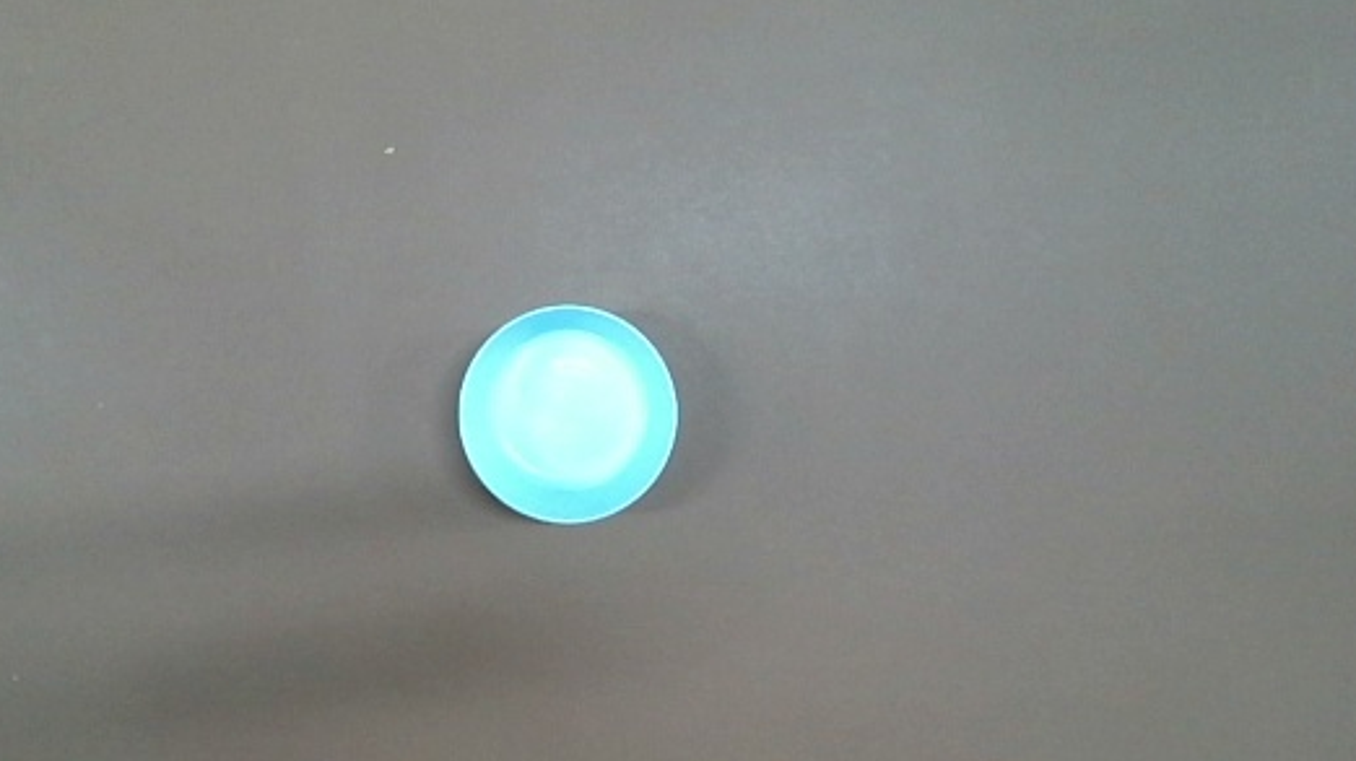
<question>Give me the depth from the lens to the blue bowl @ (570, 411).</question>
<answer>591 millimetres</answer>
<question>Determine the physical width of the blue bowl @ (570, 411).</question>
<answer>126 millimetres</answer>
